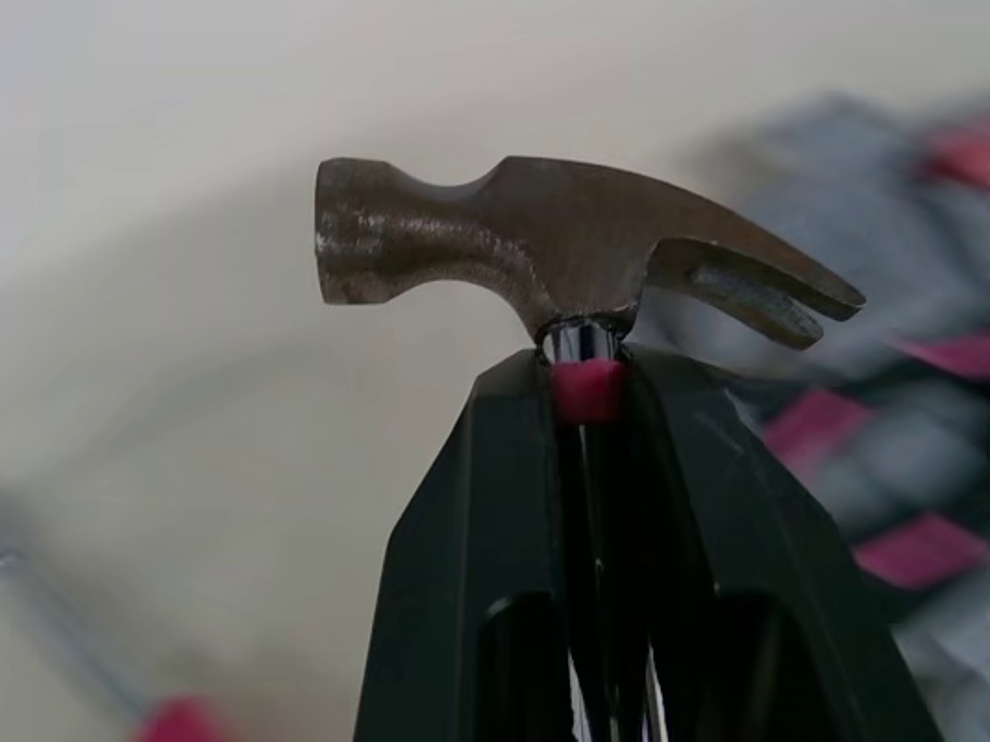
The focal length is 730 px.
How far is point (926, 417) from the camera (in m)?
0.18
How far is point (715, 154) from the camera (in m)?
0.24
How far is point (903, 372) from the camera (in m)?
0.19
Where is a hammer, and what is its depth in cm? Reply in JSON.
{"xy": [550, 234], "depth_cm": 9.8}
